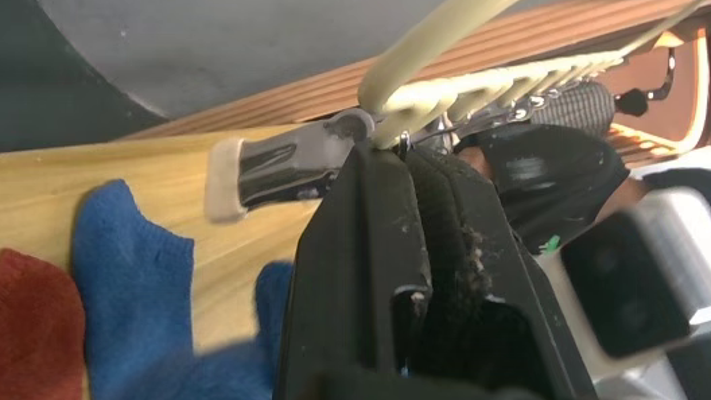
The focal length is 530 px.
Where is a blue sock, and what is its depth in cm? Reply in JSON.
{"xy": [132, 268], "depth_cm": 27.7}
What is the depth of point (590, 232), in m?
0.169
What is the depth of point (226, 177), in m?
0.123
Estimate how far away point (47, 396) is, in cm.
22.9
